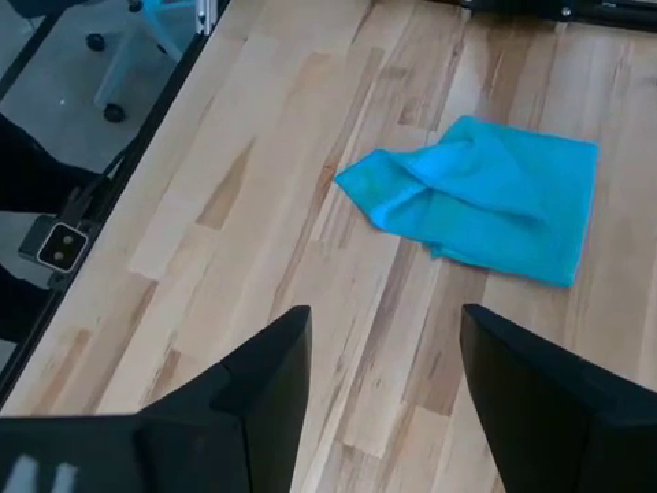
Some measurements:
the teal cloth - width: 139 mm
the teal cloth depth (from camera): 415 mm
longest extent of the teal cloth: 228 mm
